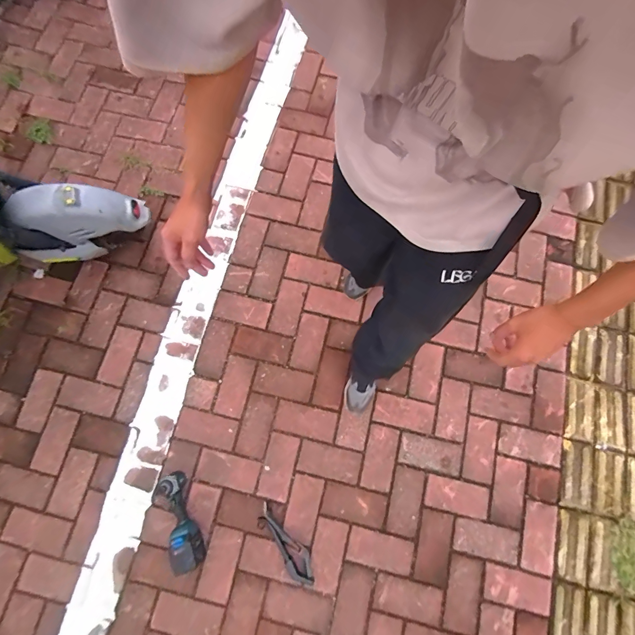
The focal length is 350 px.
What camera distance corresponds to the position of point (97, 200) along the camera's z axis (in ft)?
3.773

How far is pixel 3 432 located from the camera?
4.385 feet

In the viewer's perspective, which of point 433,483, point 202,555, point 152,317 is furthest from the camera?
point 152,317

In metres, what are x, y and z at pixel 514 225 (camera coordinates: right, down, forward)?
(0.267, -0.125, 0.479)

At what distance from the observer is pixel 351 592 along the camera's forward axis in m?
1.200

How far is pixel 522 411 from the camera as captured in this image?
1.348m

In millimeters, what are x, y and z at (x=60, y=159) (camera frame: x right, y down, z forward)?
(-1190, -729, 1632)

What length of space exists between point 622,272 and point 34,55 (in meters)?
2.530

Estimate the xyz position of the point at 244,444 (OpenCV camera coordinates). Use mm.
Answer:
(-269, 467, 1300)

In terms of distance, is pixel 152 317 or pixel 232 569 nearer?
pixel 232 569

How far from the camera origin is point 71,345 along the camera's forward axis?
140.8 cm

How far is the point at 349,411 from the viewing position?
1.281m

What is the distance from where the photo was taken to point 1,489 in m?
1.284

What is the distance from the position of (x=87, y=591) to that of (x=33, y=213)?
1258mm

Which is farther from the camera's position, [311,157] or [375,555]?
[311,157]

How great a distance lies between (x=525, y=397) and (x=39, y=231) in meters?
1.814

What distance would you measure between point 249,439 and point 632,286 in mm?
1191

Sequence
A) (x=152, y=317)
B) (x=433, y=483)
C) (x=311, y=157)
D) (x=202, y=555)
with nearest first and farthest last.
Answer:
(x=202, y=555), (x=433, y=483), (x=152, y=317), (x=311, y=157)

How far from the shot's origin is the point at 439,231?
1.799ft

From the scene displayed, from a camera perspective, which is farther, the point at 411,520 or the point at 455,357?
the point at 455,357

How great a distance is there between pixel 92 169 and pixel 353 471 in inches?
67.21

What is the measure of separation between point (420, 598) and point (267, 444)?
726 mm

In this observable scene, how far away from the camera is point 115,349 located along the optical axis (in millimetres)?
1410
